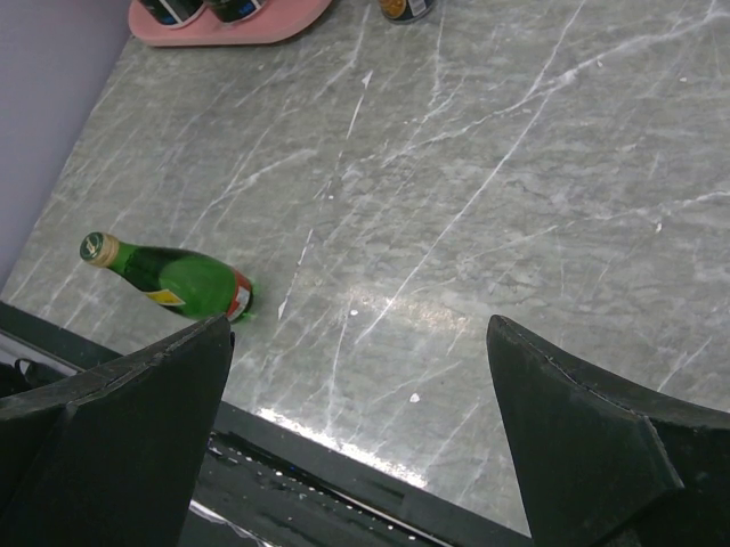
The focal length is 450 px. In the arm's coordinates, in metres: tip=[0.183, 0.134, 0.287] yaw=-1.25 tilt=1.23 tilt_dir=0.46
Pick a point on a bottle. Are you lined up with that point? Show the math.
Bottle: at (191, 284)
Where the gripper would land if lowered straight down: (485, 387)
Offset right in the picture: about -0.255 m
Offset up in the picture: about 0.093 m
Picture right, in the arm's axes = (cos(yaw), sin(yaw)) = (cos(-1.25), sin(-1.25)) = (0.315, -0.949)
Picture up, in the arm's axes = (-sin(yaw), cos(yaw)) = (0.949, 0.315)
Move = offset right * picture right + offset up * picture up = -0.255 * (0.315, -0.949) + 0.093 * (0.949, 0.315) = (0.008, 0.271) m
New position = tip + move = (0.183, 0.134) + (0.008, 0.271) = (0.191, 0.405) m
Distance to move = sqrt(0.008^2 + 0.271^2) = 0.271 m
Lined up (within 0.02 m)? 0.271 >= 0.02, so no
